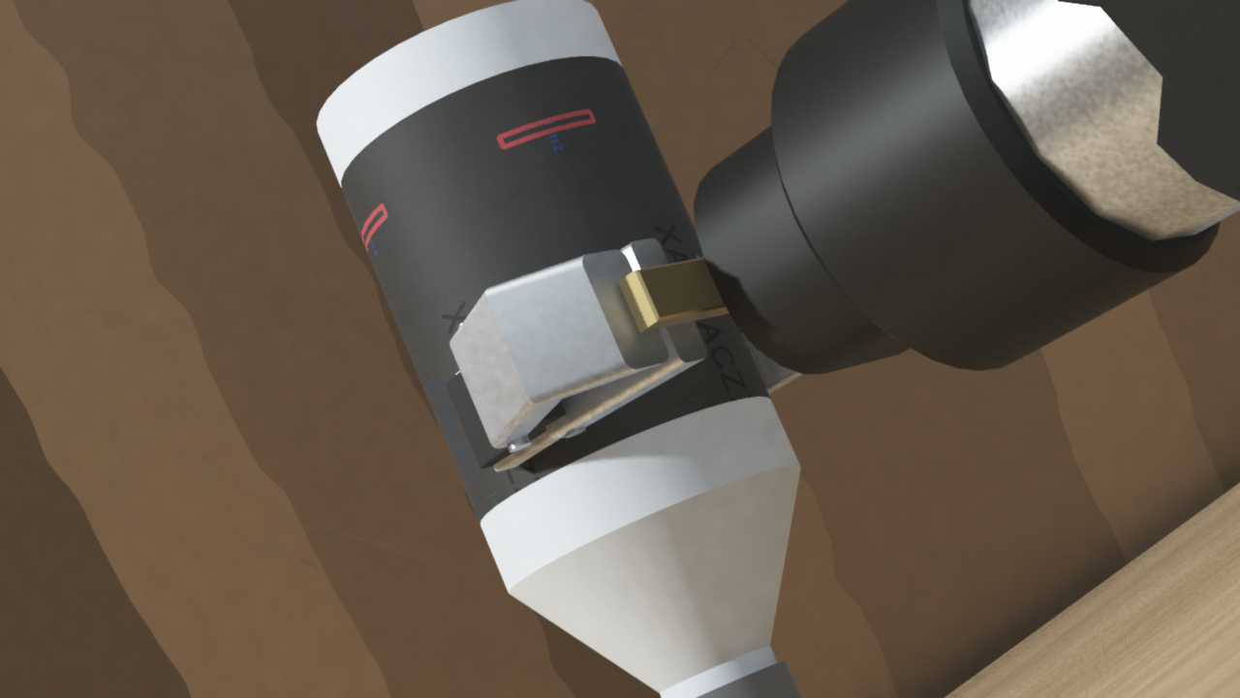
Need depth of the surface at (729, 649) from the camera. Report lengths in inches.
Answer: Approximately 18 in.
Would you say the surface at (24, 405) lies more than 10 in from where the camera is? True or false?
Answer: True
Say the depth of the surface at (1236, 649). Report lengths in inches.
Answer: Looks like 25 in.
